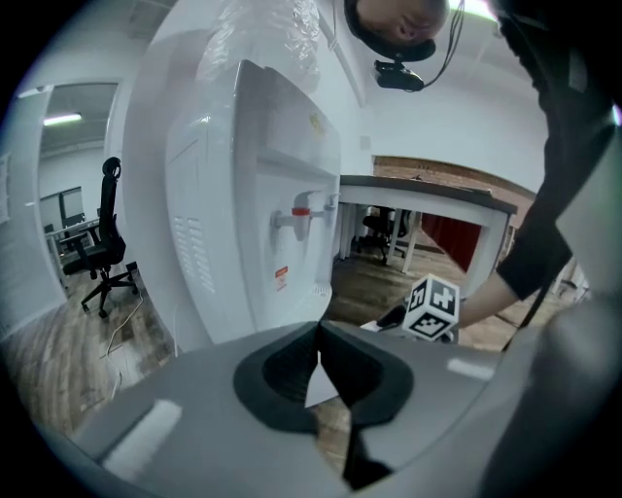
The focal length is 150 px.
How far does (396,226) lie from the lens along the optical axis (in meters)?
1.493

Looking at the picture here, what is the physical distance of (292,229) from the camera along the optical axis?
258 millimetres

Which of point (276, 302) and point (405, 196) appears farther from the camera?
point (405, 196)

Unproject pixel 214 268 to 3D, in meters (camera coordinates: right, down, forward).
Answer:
(-0.139, 0.028, 0.181)

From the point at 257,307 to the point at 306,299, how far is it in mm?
193

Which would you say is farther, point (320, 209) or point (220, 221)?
point (320, 209)

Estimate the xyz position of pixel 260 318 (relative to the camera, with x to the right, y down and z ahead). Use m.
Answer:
(-0.073, 0.097, 0.185)

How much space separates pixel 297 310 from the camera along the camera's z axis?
0.314 meters

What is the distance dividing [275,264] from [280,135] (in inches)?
7.20

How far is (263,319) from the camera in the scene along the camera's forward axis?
0.633 ft

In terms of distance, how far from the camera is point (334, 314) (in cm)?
87.2

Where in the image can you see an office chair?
[102,244]

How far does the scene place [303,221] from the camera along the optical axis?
0.642 ft

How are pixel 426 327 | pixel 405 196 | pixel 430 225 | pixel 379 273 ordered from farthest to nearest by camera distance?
pixel 379 273, pixel 430 225, pixel 405 196, pixel 426 327

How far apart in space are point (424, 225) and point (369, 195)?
1.074 metres

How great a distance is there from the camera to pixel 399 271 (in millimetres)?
1432

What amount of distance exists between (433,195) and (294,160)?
0.344 m

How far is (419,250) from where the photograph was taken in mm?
2098
